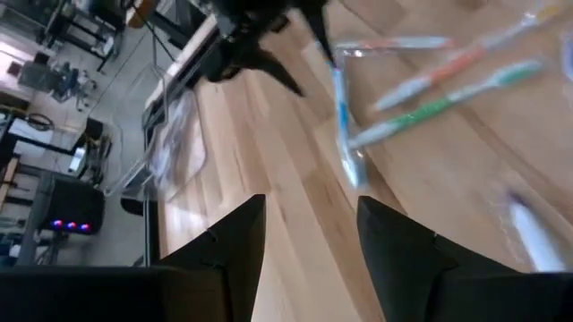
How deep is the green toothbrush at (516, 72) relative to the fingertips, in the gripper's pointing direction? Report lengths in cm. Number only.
16.2
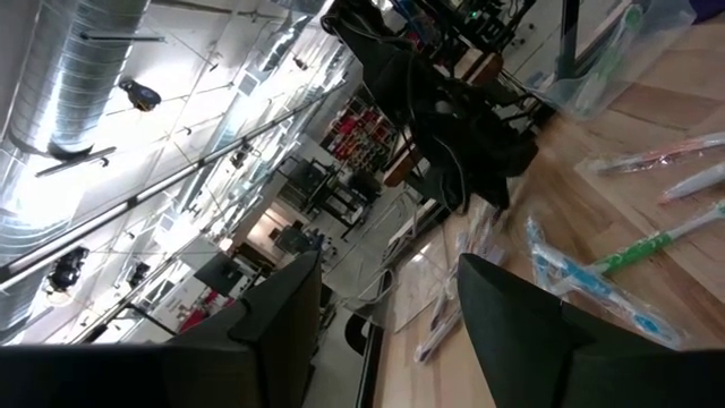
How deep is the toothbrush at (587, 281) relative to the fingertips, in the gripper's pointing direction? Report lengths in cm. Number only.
19.8
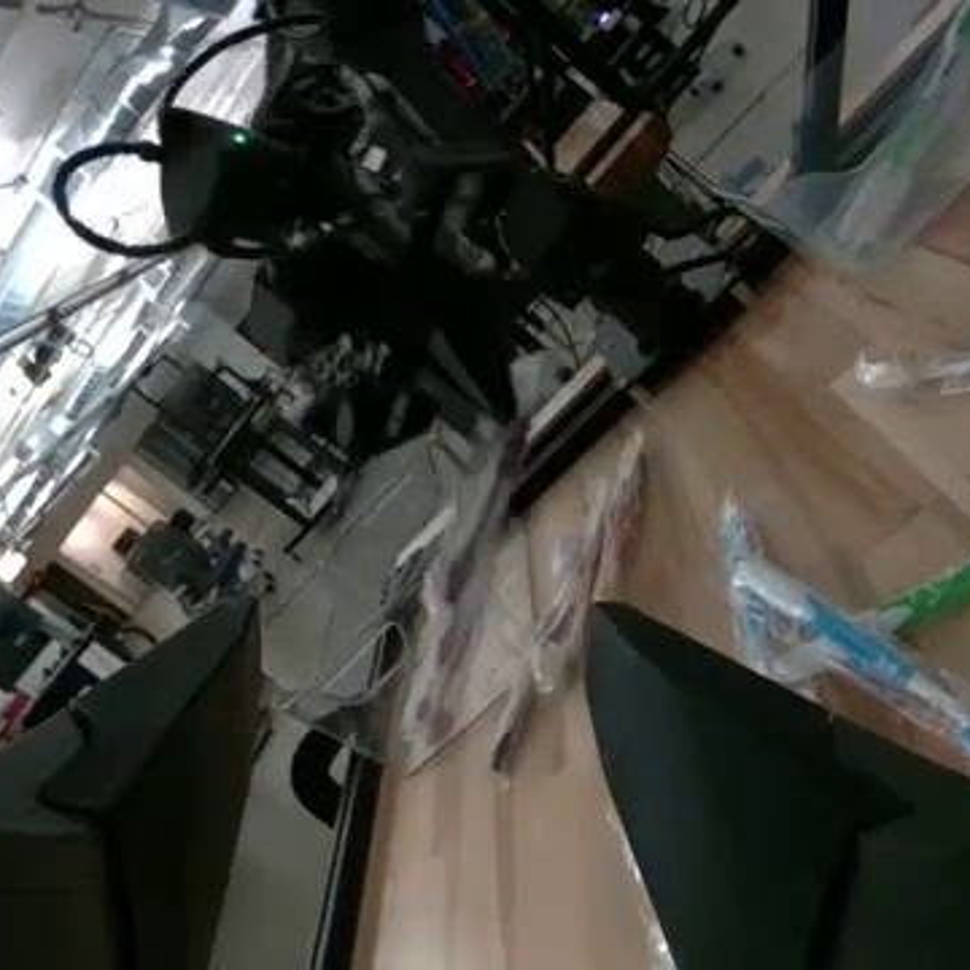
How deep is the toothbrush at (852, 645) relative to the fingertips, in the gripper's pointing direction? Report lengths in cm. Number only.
20.8
